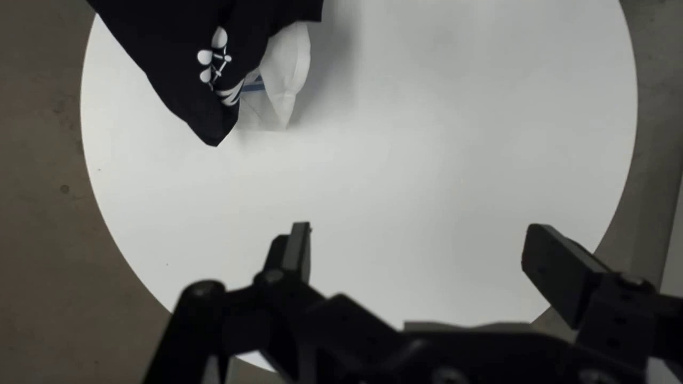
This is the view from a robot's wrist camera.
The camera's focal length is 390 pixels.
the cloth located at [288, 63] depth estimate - 41.5 cm.
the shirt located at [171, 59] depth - 39.3 cm.
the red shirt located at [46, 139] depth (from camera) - Not in the image.
